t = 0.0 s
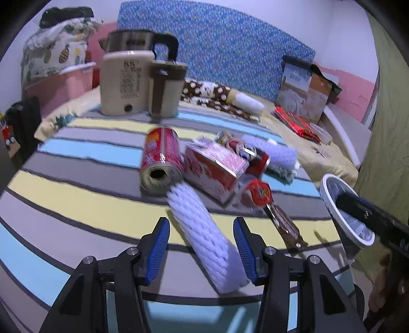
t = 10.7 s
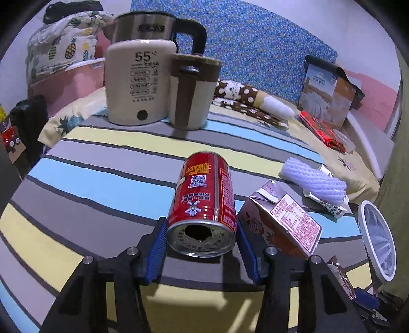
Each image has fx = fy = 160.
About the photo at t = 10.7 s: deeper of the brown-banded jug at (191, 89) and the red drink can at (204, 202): brown-banded jug
